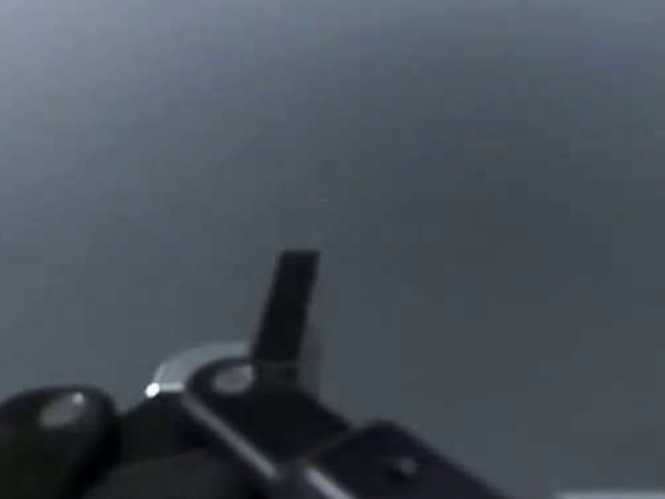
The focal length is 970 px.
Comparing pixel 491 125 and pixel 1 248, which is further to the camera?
pixel 1 248

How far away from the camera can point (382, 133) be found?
50.3cm

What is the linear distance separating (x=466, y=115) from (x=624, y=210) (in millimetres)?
99

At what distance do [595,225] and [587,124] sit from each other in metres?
0.055

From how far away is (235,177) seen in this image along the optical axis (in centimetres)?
51.7

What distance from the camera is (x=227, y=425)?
11.0 centimetres

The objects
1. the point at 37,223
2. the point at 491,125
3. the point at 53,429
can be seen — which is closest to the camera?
the point at 53,429

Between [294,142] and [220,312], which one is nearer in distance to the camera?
[294,142]

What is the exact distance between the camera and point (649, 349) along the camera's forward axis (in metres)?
0.526

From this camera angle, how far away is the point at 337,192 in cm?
51.5

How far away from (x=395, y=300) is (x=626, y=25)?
0.190 metres

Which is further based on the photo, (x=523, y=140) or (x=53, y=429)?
(x=523, y=140)

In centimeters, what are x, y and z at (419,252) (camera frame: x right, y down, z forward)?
(4.7, 0.1, 52.1)

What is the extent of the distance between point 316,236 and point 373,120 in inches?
2.79

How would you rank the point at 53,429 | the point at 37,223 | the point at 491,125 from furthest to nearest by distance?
1. the point at 37,223
2. the point at 491,125
3. the point at 53,429

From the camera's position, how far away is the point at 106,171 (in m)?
0.523

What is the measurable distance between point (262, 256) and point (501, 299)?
13.2 centimetres

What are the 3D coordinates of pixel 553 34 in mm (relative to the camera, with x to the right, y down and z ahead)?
(113, -109, 478)

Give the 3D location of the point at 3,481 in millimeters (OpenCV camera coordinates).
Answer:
(-33, 23, 101)

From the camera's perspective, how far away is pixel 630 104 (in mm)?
485

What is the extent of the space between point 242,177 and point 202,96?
1.86 inches

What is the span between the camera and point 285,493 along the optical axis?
9.9 cm

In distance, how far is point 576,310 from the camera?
0.522 m
